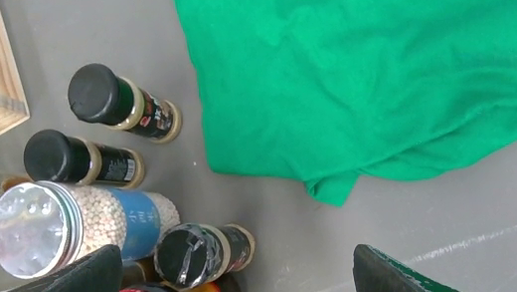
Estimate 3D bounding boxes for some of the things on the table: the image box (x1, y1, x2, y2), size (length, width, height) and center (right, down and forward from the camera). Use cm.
1. spice jar with black lid: [154, 223, 256, 290]; [4.2, 3.9, 10.8]; [-3.2, 7.6, 28.5] cm
2. spice jar with black lid: [68, 64, 182, 144]; [3.9, 3.8, 10.6]; [-10.0, -2.8, 32.1] cm

